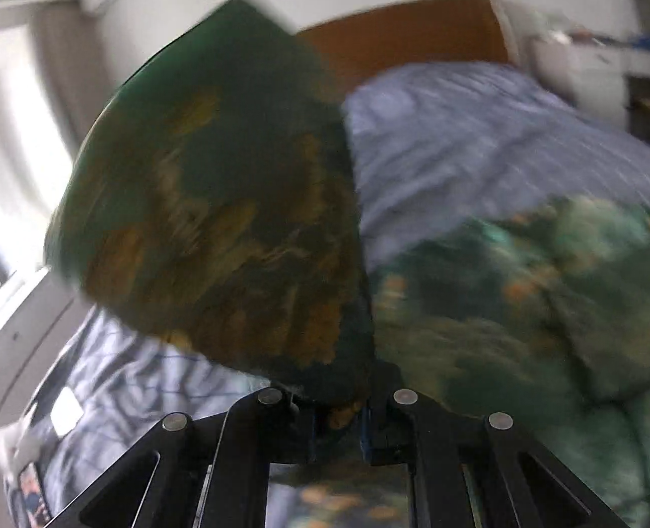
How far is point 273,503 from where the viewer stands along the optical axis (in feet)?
0.638

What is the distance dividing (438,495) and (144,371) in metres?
0.444

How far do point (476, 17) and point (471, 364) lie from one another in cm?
180.6

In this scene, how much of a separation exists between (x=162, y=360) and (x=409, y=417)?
408mm

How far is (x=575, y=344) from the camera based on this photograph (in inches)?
7.93

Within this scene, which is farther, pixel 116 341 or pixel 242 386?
pixel 116 341

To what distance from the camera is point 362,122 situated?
1.187m

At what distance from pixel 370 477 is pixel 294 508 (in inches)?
2.61

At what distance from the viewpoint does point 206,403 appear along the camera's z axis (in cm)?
30.8

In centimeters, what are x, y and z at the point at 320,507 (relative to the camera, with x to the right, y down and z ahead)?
(-0.5, 17.4, 17.4)

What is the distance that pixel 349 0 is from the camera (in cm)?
124.4

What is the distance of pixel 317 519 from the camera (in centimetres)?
16.6

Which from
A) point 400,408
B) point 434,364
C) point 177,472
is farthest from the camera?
point 434,364

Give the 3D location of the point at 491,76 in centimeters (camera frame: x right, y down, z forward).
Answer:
(71.0, -80.5, 102.3)

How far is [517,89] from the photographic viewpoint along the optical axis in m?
0.932

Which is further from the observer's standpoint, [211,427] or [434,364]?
[434,364]

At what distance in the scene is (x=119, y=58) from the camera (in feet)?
4.852
